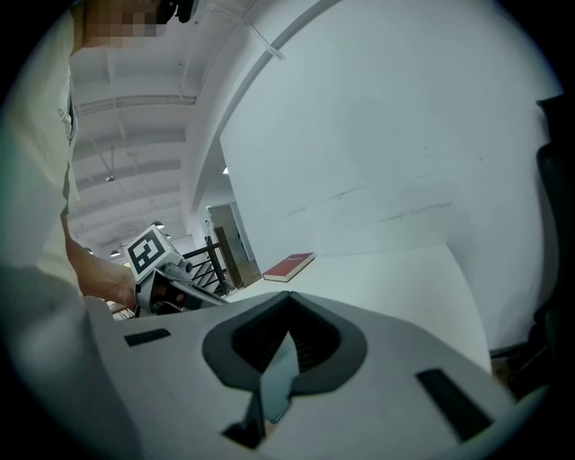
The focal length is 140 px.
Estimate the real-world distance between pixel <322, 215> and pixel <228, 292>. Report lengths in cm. Just about 226.2 centimetres.
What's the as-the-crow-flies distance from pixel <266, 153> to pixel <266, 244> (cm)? About 67.0 centimetres apart.
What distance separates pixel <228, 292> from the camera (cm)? Maybe 215.1 centimetres.
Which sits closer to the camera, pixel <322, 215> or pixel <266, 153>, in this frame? Pixel <322, 215> is in front.
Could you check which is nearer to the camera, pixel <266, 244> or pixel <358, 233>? pixel <358, 233>
